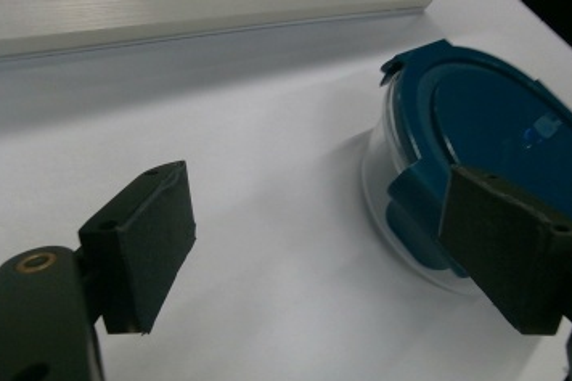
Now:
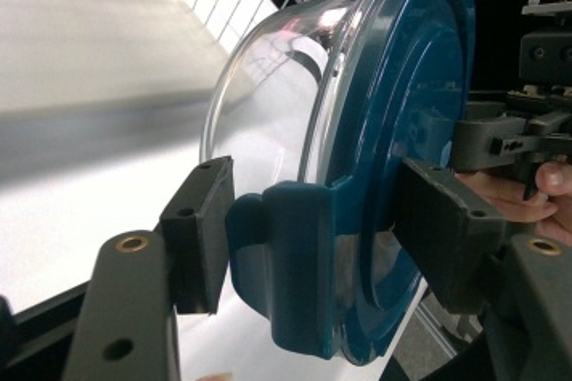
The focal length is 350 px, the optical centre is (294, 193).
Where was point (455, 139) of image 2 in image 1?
moved
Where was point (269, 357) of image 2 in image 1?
hidden
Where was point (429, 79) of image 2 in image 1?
moved
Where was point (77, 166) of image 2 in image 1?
[284, 68]
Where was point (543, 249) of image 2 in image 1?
on the gripper
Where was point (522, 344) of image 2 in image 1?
on the gripper
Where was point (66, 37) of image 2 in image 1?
out of view
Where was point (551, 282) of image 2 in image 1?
on the gripper
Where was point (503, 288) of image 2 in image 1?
on the gripper
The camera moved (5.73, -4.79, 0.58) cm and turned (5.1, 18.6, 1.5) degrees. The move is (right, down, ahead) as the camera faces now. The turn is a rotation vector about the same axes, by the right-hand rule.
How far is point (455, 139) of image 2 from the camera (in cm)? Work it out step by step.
In image 1: it moved, so can't triangulate
Depth ~ 16.9 cm
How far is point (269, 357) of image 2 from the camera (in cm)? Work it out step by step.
In image 1: hidden, so can't triangulate
Depth ~ 23.6 cm
